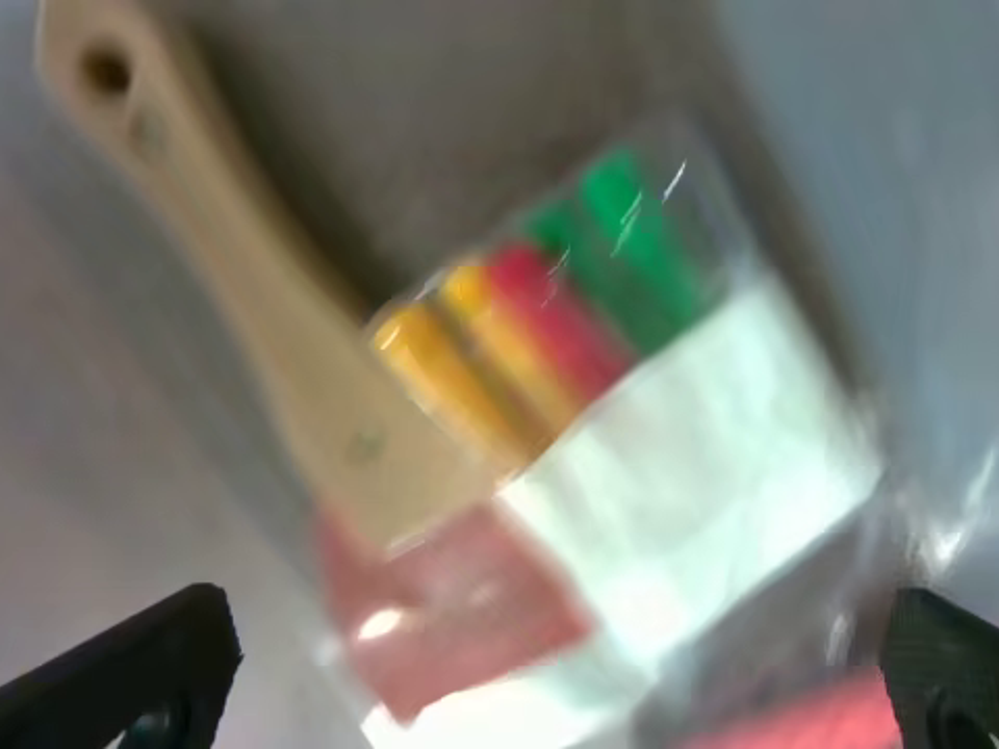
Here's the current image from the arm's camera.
**Question:** Gripper-frame vertical error to the cream handle?
**Answer:** Up 0.070 metres.

**Question:** How far in the gripper's pointing direction does the cream handle lie beyond the fingertips?
**Answer:** 0.069 metres.

**Question:** In which direction and by how much should the end effector translate sideways to align with the cream handle?
**Answer:** Left 0.085 metres.

